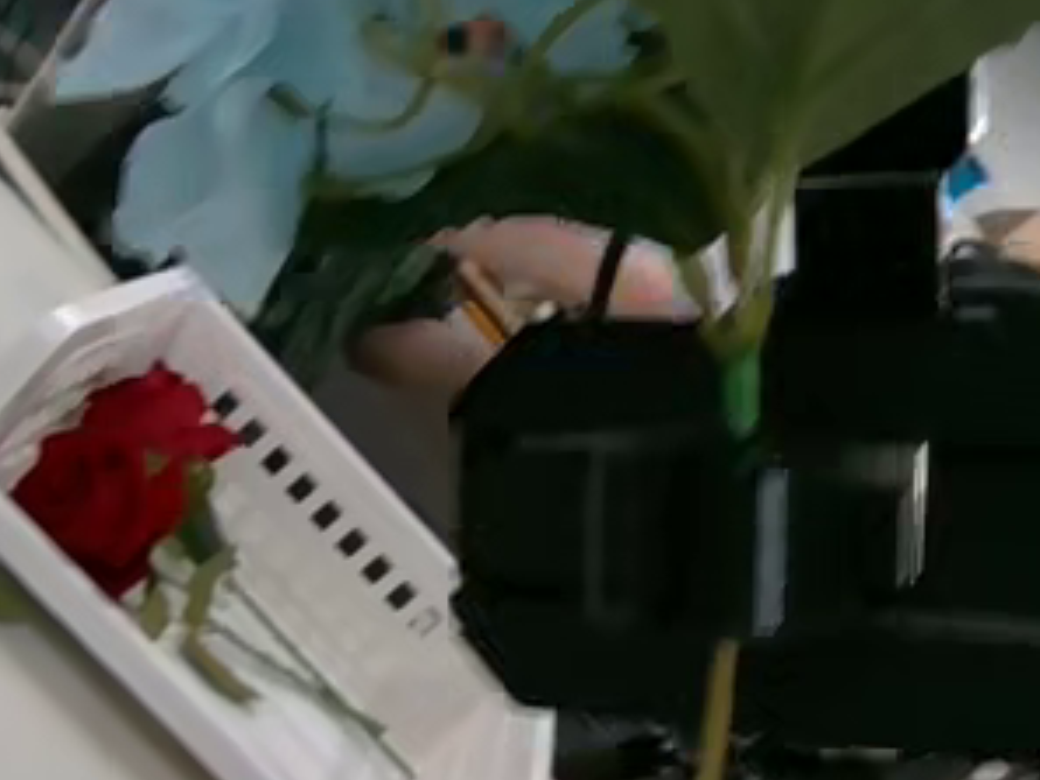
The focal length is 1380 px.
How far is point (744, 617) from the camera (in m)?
0.167
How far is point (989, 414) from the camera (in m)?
0.201
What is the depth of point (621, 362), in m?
0.218
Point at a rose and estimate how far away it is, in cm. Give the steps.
Pixel: (110, 491)
Endpoints: (80, 420), (180, 519)
Size in the image = sqrt((180 - 80)^2 + (519 - 420)^2) = 141 px
Actual size: about 7.3 cm
Depth = focal length * actual size / size in the image = 1380 * 7.3 / 141 = 71.4 cm
